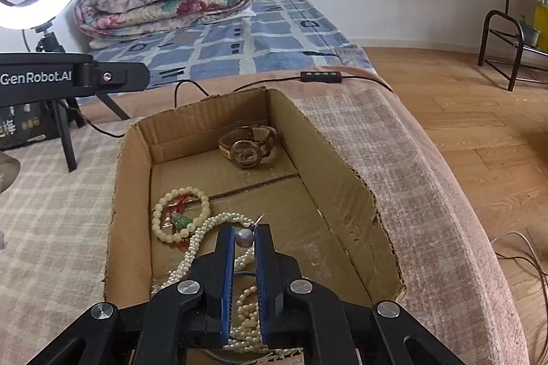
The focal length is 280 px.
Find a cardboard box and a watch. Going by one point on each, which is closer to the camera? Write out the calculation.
Cardboard box: pixel (322, 215), depth ≈ 23.5 cm
Watch: pixel (245, 145), depth ≈ 28.8 cm
Compare the depths: 23.5 < 28.8
Closer to the camera: cardboard box
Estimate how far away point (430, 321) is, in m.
0.143
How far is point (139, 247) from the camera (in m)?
0.210
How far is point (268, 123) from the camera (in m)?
0.334
